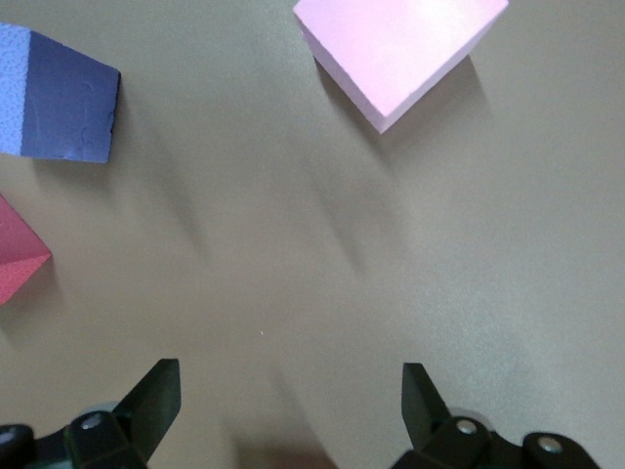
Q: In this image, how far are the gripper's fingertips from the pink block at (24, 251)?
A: 0.202 m away.
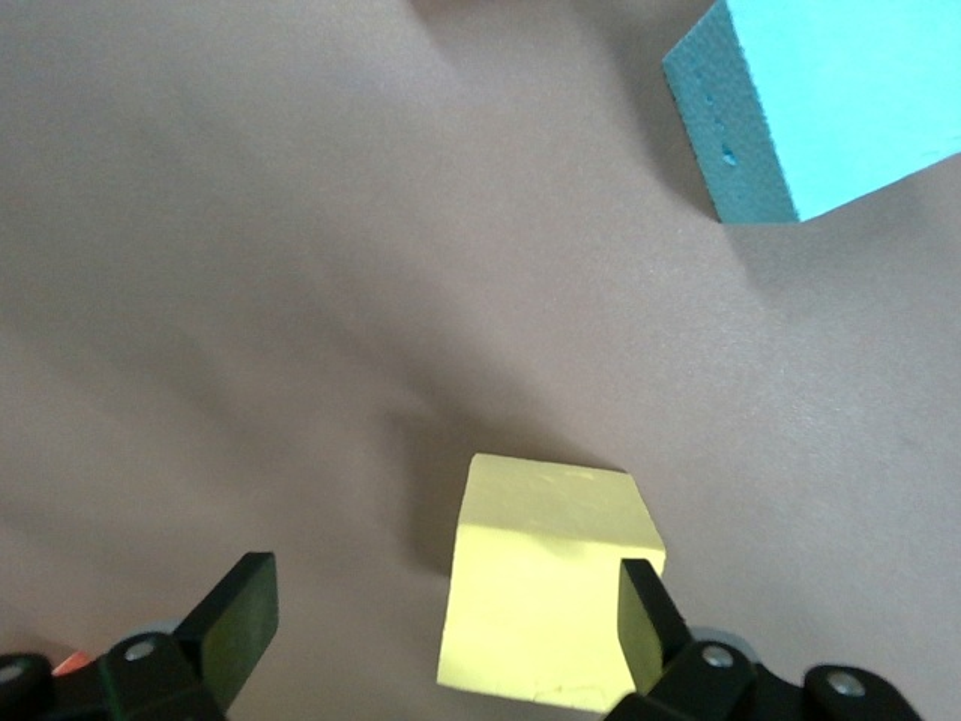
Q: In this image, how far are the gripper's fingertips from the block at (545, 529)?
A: 0.033 m away.
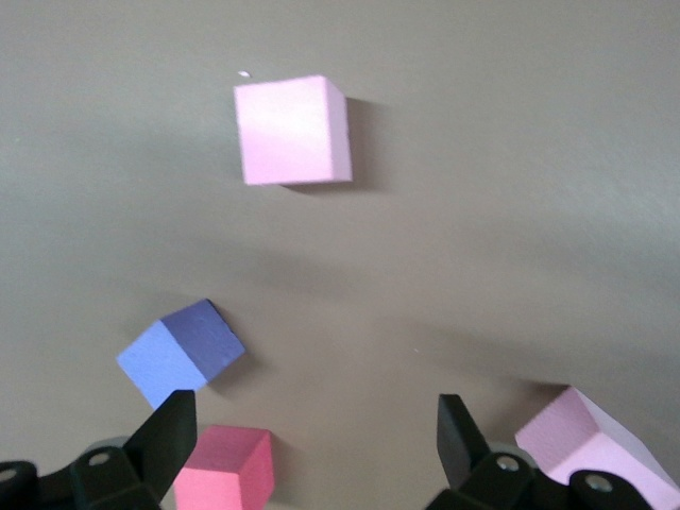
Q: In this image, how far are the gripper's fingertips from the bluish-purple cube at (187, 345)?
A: 0.181 m away.
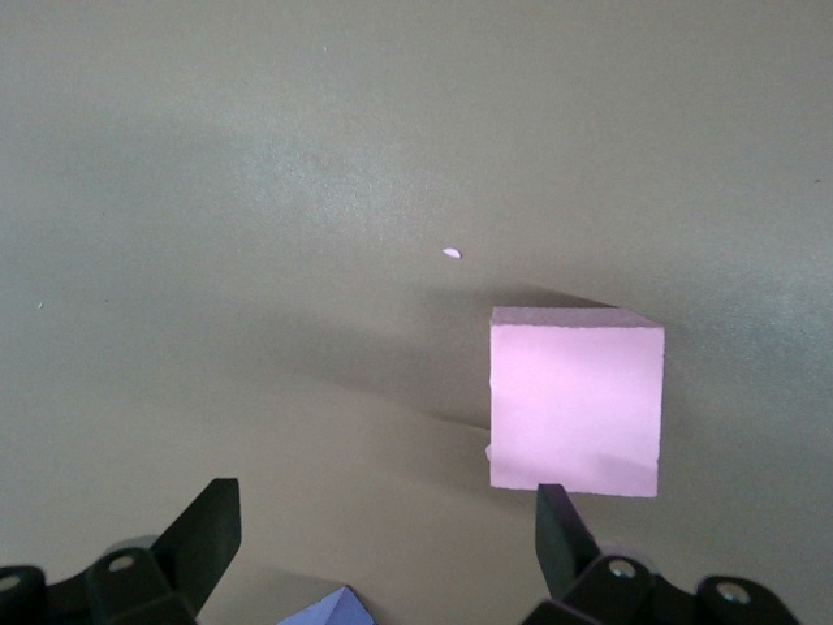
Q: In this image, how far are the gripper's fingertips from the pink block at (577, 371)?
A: 0.080 m away.
